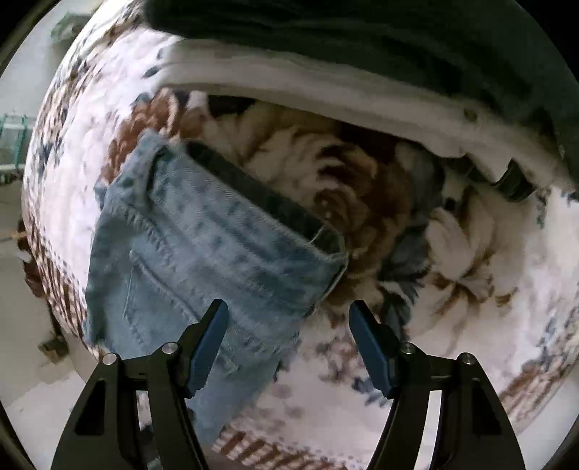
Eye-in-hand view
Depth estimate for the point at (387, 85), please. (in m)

From the look of it, the point at (387, 85) is 0.078 metres from the camera.

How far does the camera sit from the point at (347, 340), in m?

The point at (347, 340) has a depth from the camera of 0.170 metres.

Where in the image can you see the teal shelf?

I'd need a view that shows the teal shelf, and this one doesn't.

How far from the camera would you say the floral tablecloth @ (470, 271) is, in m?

Along the camera's viewing axis, the floral tablecloth @ (470, 271) is 0.140 metres out.

